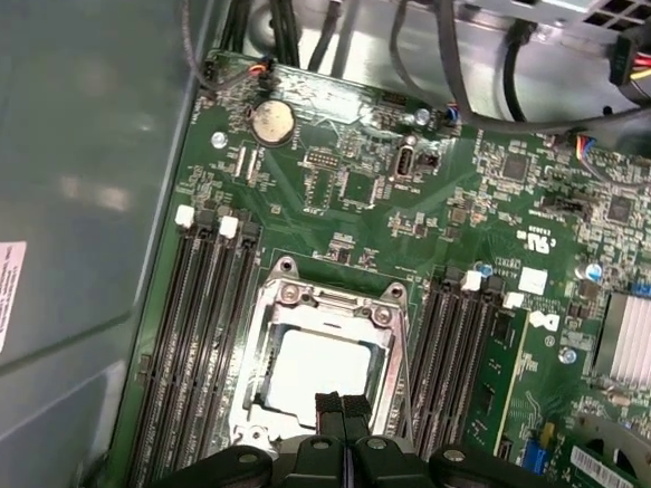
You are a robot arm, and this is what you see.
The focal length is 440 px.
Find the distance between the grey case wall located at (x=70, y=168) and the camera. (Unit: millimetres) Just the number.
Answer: 125
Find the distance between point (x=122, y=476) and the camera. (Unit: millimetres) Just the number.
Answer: 211
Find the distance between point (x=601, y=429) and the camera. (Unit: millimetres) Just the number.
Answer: 189
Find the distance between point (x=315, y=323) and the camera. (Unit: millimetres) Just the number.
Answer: 210
